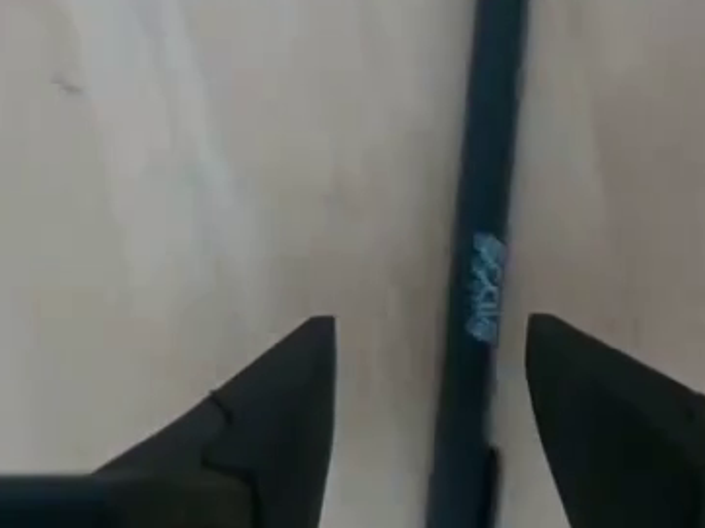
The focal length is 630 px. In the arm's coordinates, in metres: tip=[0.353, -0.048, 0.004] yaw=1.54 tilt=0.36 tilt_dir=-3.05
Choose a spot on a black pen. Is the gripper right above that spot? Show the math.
Black pen: pixel (476, 289)
Where the gripper would land: (432, 338)
Gap right in the image ≈ 0.008 m
Gap up in the image ≈ 0.010 m
Image right, in the arm's axes = (cos(yaw), sin(yaw)) = (cos(1.54), sin(1.54)) = (0.031, 1.000)
Image up, in the arm's axes = (-sin(yaw), cos(yaw)) = (-1.000, 0.031)
Move = gap right · image right + gap up · image up = 0.008 · (0.031, 1.000) + 0.010 · (-1.000, 0.031) = (-0.010, 0.008) m
Target = tip + move = (0.353, -0.048) + (-0.010, 0.008) = (0.343, -0.040) m
Distance to move = √((-0.010)² + 0.008²) = 0.013 m
Lined up (within 0.02 m)? 0.013 < 0.02, so yes
